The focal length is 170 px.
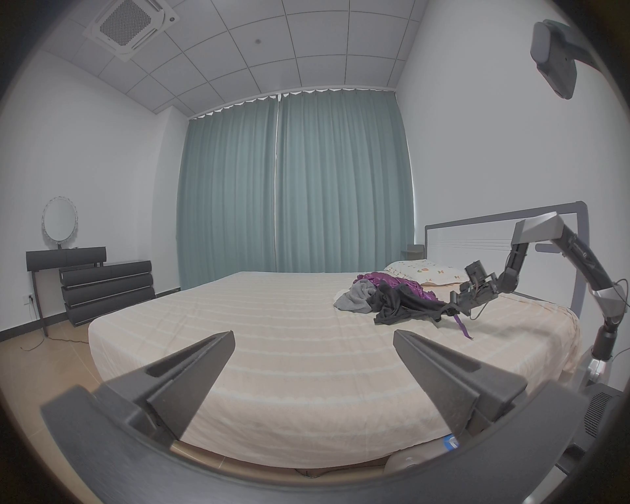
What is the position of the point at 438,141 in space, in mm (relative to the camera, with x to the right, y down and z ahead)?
(1143, -1019, 1182)

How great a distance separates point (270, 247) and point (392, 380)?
190.1 cm

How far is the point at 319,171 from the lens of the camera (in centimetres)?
193.2

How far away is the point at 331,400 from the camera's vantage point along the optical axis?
0.26 meters

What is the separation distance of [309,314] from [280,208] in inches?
62.36

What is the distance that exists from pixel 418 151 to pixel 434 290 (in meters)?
1.60

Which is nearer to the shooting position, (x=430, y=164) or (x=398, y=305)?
(x=398, y=305)

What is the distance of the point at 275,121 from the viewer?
1938 millimetres

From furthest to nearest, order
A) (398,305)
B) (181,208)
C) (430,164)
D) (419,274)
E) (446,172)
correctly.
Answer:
(181,208) → (430,164) → (446,172) → (419,274) → (398,305)

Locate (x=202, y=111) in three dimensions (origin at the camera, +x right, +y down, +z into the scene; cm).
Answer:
(-182.0, -230.3, 195.2)

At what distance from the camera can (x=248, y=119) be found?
77.49 inches

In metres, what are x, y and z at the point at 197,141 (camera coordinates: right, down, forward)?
(-1.858, -1.749, 2.061)

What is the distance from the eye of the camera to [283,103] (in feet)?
6.27

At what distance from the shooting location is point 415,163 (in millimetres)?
1689

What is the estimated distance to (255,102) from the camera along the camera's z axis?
1947 millimetres

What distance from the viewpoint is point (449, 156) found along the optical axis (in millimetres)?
1083

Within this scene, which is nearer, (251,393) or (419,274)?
(251,393)

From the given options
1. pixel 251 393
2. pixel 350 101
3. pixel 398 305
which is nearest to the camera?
pixel 251 393

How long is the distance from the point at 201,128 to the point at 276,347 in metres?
3.26

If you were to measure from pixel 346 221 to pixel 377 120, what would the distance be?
4.812ft

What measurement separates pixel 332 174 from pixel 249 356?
1.99m

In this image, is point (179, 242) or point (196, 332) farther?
point (179, 242)

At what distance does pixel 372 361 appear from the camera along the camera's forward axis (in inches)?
14.64
